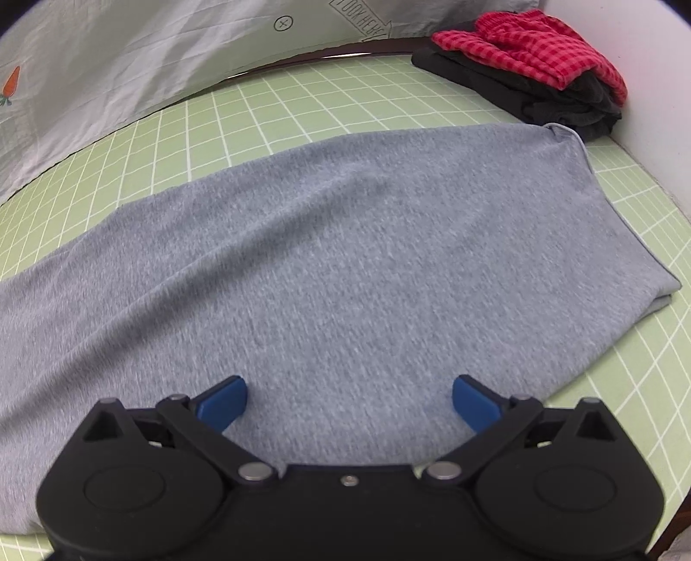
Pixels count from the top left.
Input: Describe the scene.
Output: A grey piece of fabric is spread over a light green surface with a white grid pattern. Folded dark and red checked cloths sit in the far right corner. A black gripper with two blue-tipped fingers is in the foreground.
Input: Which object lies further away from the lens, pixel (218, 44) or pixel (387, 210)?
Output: pixel (218, 44)
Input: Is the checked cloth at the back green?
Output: No, it's red and black.
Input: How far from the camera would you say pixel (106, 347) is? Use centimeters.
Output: ~14.3 centimeters
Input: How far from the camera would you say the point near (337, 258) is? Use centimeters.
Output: ~19.1 centimeters
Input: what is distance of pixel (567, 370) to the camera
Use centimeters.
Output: ~15.6 centimeters
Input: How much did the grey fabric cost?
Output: I can't tell its price from the photo.
